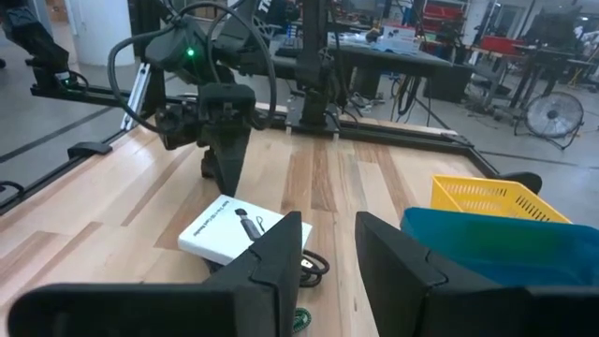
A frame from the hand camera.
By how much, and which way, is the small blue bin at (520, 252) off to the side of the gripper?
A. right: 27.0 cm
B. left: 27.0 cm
A
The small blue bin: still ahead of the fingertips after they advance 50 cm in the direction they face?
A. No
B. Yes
A
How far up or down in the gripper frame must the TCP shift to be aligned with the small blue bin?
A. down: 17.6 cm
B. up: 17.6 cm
A
